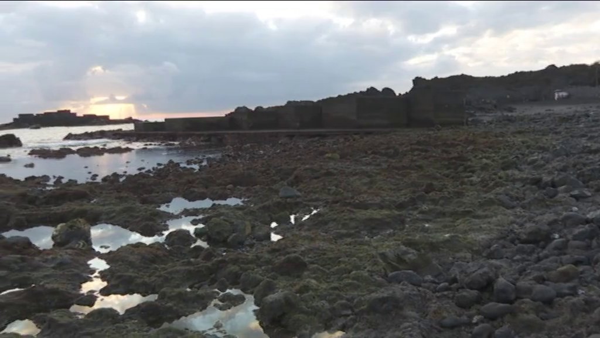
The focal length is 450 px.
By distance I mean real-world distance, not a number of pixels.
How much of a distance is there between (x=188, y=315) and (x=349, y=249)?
66.9 inches

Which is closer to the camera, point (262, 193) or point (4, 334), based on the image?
point (4, 334)

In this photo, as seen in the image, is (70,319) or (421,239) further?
(421,239)

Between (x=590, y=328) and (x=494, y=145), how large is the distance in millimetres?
8784

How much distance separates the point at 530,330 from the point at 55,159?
61.5 feet

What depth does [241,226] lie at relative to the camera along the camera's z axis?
5.28 metres

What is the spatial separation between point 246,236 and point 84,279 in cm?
170

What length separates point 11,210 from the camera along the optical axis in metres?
6.60

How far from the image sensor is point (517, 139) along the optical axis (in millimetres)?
11555

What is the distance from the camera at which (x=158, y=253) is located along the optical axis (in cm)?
464

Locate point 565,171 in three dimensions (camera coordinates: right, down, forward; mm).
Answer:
(3844, 30, 6594)

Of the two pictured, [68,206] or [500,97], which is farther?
[500,97]

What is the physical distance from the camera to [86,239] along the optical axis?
17.5ft

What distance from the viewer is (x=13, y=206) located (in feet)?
22.9

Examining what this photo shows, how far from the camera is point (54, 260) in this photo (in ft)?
14.9

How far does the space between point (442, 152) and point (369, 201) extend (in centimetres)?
482

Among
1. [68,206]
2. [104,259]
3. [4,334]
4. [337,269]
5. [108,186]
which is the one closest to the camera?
[4,334]

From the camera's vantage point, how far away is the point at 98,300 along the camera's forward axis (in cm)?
375

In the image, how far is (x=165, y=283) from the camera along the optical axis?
13.1 ft

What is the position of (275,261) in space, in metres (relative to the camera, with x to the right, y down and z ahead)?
(-0.23, 0.85, 4.21)

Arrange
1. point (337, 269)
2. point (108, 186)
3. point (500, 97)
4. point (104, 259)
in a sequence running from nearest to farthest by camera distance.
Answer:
point (337, 269), point (104, 259), point (108, 186), point (500, 97)

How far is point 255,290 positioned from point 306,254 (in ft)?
2.66

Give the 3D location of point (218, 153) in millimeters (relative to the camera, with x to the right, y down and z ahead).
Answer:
(-2968, -564, 16516)
